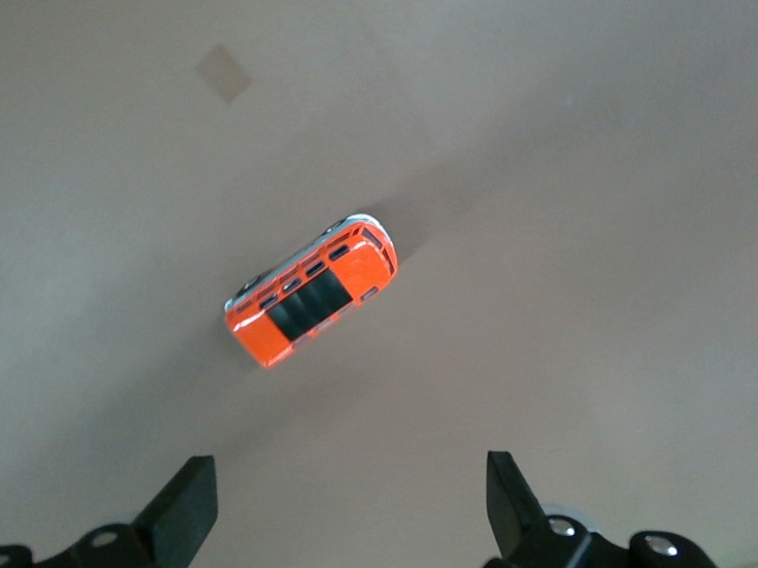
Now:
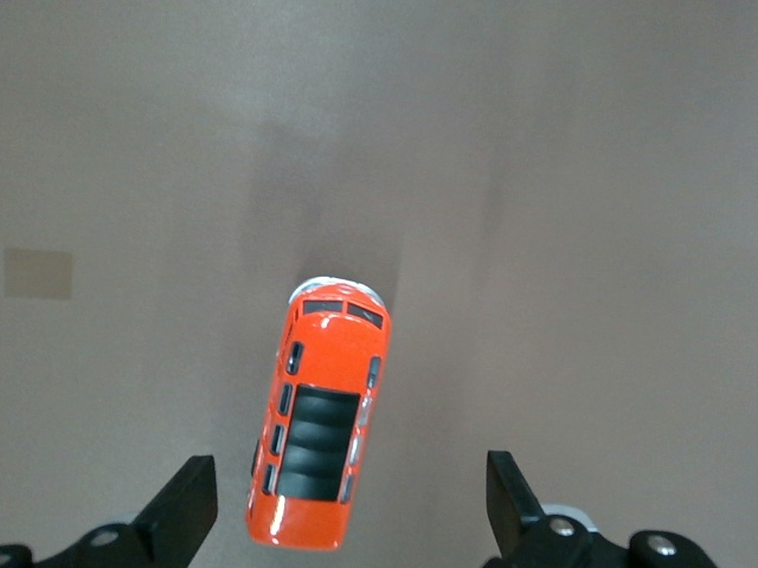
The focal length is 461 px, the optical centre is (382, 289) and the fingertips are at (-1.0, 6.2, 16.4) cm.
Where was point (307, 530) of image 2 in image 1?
[261, 342]
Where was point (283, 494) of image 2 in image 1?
[267, 312]
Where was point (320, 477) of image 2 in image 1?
[295, 323]
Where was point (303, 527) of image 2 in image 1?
[261, 339]
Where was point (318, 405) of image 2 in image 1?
[330, 286]
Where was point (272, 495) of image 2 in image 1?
[261, 308]
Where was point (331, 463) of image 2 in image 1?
[308, 320]
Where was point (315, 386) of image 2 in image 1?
[336, 276]
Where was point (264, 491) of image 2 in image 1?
[259, 304]
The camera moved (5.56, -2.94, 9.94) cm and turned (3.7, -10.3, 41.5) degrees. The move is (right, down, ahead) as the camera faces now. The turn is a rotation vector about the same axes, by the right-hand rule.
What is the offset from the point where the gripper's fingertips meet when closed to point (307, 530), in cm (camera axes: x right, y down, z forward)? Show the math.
Same point in image 1: (261, 342)
Lens distortion: small
Corrected for the turn = (261, 342) rotated by (-3.7, 10.3, -41.5) degrees = (413, 407)
Shift in y = 407 - 530 = -123 px
Pixels from centre = 407 - 289 = 118 px
Depth = (focal length * move down - pixels from centre * move ahead) / shift = (461 * (-2.94) - 118 * 9.94) / (-123) = (-1355.34 - 1172.92) / (-123) = -2528.26 / (-123) = 20.6 cm
Right of the camera = (x - centre x) * depth / focal length = (307 - 382) * 20.6 / 461 = -3.4 cm
Down from the camera = (y - centre y) * depth / focal length = (530 - 289) * 20.6 / 461 = 10.8 cm
Offset = (right, down, depth) - fingertips = (-3.4, 10.8, 20.6) - (-1.0, 6.2, 16.4) = (-2.4, 4.6, 4.2) cm
If I closed now, would that point be between the fingertips? no
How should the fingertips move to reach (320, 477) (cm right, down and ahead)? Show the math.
Same point in image 1: (295, 323)
Lens distortion: small
Corrected for the turn = (295, 323) rotated by (-3.7, 10.3, -41.5) degrees = (426, 371)
Shift in x = 426 - 320 = 106 px
Pixels from centre = 426 - 382 = 44 px
Depth = (focal length * move right - pixels from centre * move ahead) / shift = (461 * 5.56 - 44 * 9.94) / 106 = (2563.16 - 437.36) / 106 = 2125.8 / 106 = 20.1 cm
Right of the camera = (x - centre x) * depth / focal length = (320 - 382) * 20.1 / 461 = -2.7 cm
Down from the camera = (y - centre y) * depth / focal length = (477 - 289) * 20.1 / 461 = 8.2 cm
Offset = (right, down, depth) - fingertips = (-2.7, 8.2, 20.1) - (-1.0, 6.2, 16.4) = (-1.7, 2.0, 3.7) cm
If I closed now, would that point be between the fingertips? no
